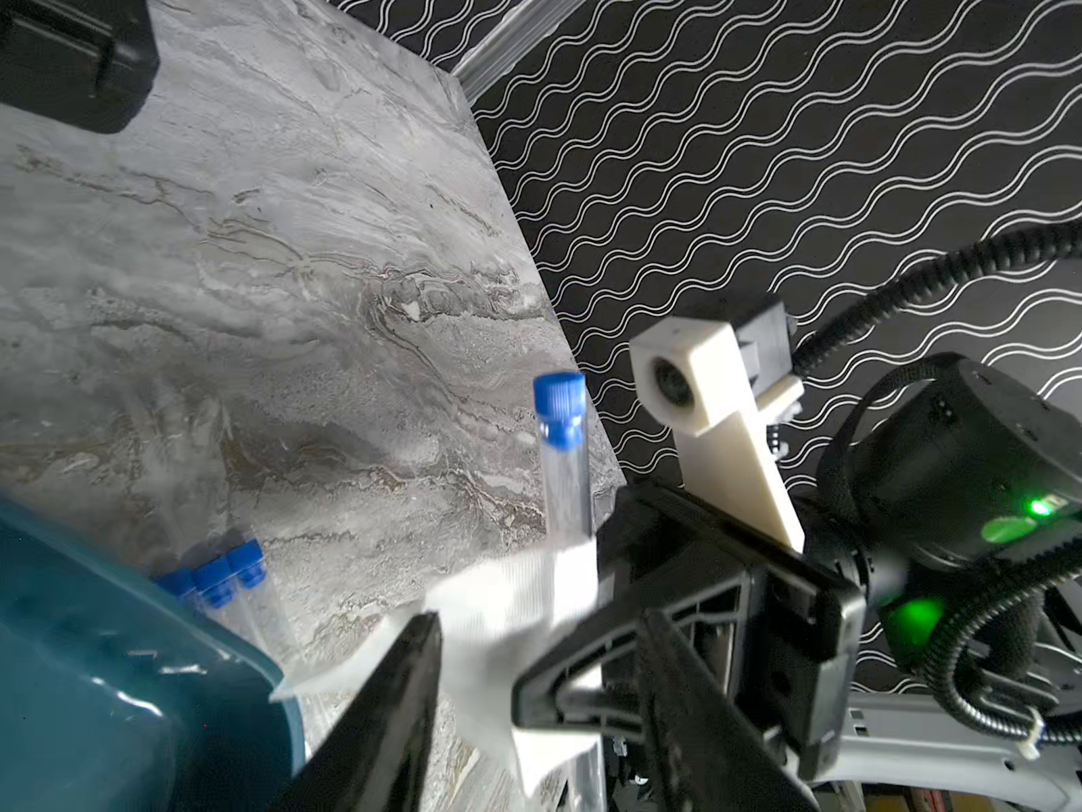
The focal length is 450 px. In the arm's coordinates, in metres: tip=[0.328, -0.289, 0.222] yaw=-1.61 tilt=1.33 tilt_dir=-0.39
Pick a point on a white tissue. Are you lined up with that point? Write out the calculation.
White tissue: at (501, 611)
Going straight down, the gripper lands at: (135, 709)
Error right in the image ≈ 0.028 m
Error up in the image ≈ 0.017 m
Image right, in the arm's axes = (cos(yaw), sin(yaw)) = (cos(-1.61), sin(-1.61)) = (-0.039, -0.999)
Image up, in the arm's axes = (-sin(yaw), cos(yaw)) = (0.999, -0.039)
Move = error right × image right + error up × image up = 0.028 × (-0.039, -0.999) + 0.017 × (0.999, -0.039) = (0.016, -0.029) m
New position = tip + move = (0.328, -0.289) + (0.016, -0.029) = (0.344, -0.318) m
Distance to move = √(0.016² + (-0.029)²) = 0.033 m
Lined up (within 0.02 m)? 0.033 ≥ 0.02, so no
